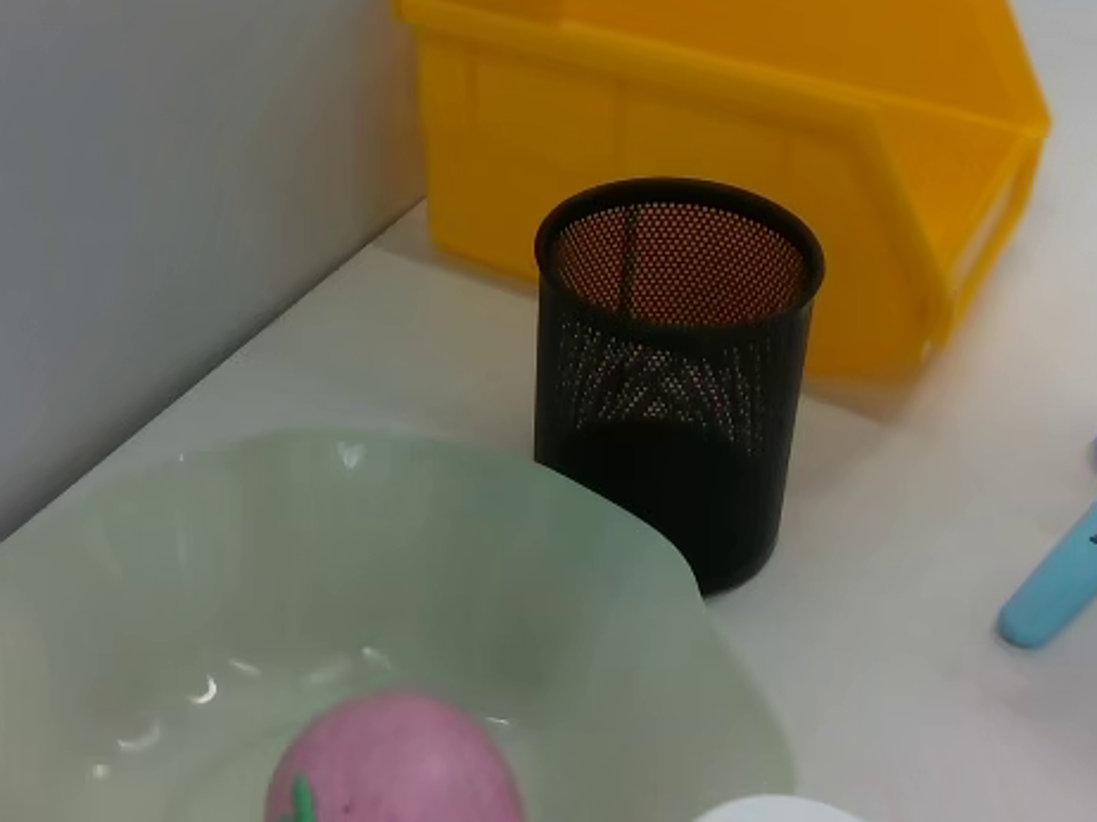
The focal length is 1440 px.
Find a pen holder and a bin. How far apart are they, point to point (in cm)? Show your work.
Pen holder: pixel (680, 371), depth ≈ 39.7 cm
Bin: pixel (734, 86), depth ≈ 48.2 cm
Gap across the image ≈ 9.5 cm
Depth gap = 48.2 - 39.7 = 8.5 cm
Total distance = √(gap across the image² + depth gap²) = √(9.5² + 8.5²) = 12.7 cm
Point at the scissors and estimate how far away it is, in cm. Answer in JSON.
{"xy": [1091, 533], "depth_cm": 45.7}
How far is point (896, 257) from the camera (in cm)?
48.1
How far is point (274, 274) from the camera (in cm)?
57.2
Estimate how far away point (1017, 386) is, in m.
0.531
